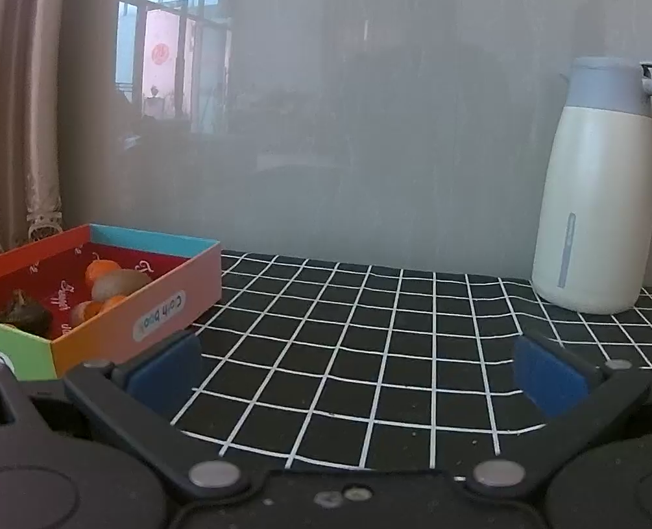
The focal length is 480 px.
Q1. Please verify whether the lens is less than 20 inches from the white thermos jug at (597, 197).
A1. Yes.

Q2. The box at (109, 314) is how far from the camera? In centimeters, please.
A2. 27.3

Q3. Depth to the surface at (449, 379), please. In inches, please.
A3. 13.7

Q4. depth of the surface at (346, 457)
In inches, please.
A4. 10.4

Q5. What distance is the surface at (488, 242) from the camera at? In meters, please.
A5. 0.584

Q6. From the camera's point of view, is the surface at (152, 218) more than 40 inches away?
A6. No.

